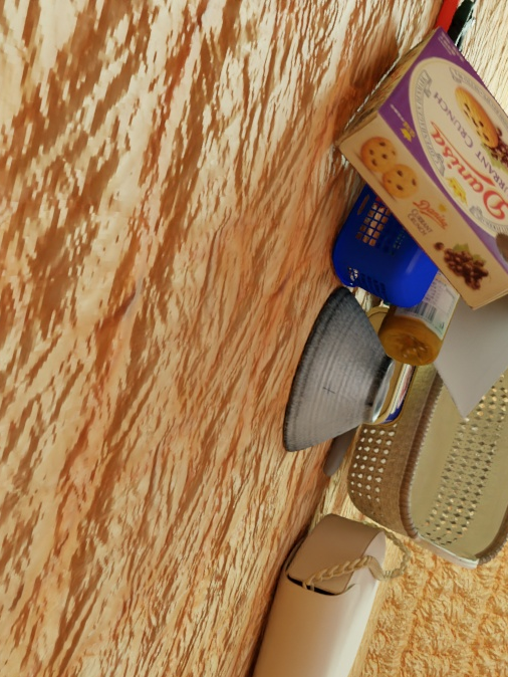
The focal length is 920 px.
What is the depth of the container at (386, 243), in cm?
68.9
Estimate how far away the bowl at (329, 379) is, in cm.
72.3
